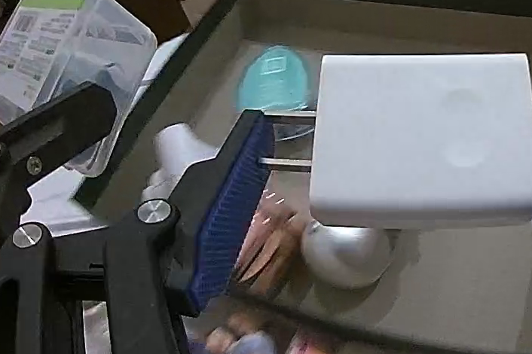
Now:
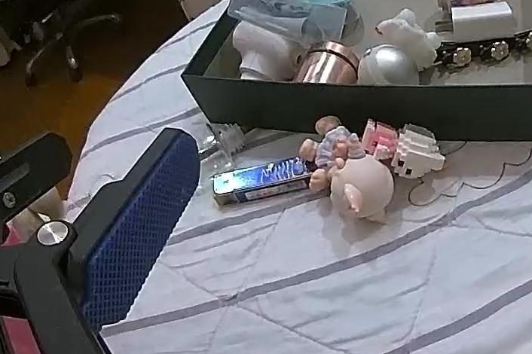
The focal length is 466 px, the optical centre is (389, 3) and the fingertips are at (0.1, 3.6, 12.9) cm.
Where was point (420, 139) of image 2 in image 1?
out of view
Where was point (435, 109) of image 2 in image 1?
[391, 341]
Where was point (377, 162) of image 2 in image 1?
out of view
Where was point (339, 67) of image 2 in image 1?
[269, 231]
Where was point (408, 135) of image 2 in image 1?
out of view
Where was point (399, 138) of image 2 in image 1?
out of view
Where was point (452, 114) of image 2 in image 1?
[414, 344]
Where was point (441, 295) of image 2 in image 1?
out of view
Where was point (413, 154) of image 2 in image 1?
out of view
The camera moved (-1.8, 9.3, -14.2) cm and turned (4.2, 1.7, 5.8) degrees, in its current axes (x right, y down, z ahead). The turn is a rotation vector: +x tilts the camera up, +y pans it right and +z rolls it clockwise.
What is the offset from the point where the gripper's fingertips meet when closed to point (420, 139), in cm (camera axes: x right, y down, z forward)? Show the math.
Match in image 1: out of view, so can't triangulate
Depth by eye ≈ 28.5 cm
Right of the camera ≈ 1.9 cm
Down from the camera ≈ 8.6 cm
From the fingertips = (right, down, depth) - fingertips = (1.9, 8.6, 28.5) - (0.1, 3.6, 12.9) = (1.8, 5.0, 15.6) cm
Between the fingers? no
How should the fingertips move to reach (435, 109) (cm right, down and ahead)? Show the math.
Match in image 1: (391, 341)
Lens distortion: too large to triangulate
Depth by eye ≈ 29.7 cm
Right of the camera ≈ 3.0 cm
Down from the camera ≈ 6.9 cm
From the fingertips = (right, down, depth) - fingertips = (3.0, 6.9, 29.7) - (0.1, 3.6, 12.9) = (2.9, 3.3, 16.8) cm
Between the fingers? no
